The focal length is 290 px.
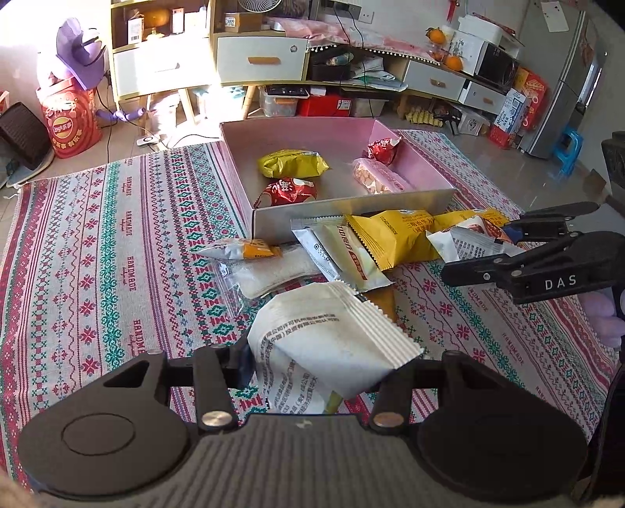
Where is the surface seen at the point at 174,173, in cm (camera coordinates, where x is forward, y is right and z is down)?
(33.6, -16.6, -12.2)

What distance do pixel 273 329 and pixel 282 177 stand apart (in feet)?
0.822

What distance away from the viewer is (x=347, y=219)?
27.2 cm

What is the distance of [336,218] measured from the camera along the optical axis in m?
0.269

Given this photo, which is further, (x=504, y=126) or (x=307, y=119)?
(x=504, y=126)

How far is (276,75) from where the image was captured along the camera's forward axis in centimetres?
100.6

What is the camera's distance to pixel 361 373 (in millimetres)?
90

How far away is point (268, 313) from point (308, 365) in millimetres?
26

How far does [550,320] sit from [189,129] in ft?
4.232

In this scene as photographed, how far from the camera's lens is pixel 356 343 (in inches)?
3.74

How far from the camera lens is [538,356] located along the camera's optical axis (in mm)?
228

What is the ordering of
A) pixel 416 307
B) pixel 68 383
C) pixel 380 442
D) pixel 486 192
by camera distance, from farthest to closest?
pixel 486 192
pixel 416 307
pixel 68 383
pixel 380 442

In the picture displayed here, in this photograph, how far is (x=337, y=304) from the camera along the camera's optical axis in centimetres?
11.1

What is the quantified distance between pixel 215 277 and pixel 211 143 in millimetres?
246

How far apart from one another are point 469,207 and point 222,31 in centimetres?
105.2

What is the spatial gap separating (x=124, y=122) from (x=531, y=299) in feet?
4.717

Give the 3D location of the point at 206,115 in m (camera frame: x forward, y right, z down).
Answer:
(1.124, -0.437, -0.683)

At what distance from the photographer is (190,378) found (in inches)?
3.38

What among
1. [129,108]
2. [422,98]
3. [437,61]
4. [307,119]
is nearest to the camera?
[307,119]

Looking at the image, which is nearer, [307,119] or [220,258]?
[220,258]

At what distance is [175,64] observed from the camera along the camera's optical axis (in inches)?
31.85

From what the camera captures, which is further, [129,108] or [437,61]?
[437,61]

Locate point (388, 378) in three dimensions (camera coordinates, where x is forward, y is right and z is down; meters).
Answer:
(0.082, 0.026, 0.034)
